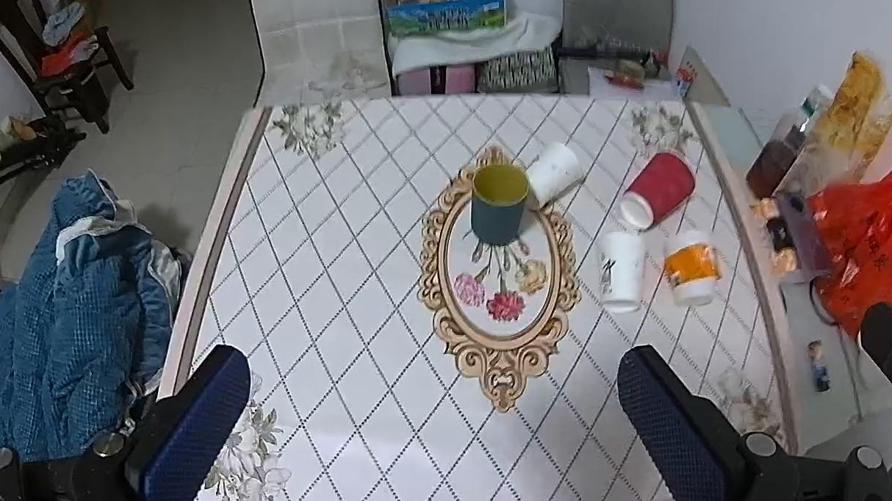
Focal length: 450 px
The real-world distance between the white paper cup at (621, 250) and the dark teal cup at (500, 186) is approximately 17.8 cm.
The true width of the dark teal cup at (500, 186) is 6.5 cm.
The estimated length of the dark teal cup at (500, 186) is 10.9 cm.
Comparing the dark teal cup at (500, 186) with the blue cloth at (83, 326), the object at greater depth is the blue cloth.
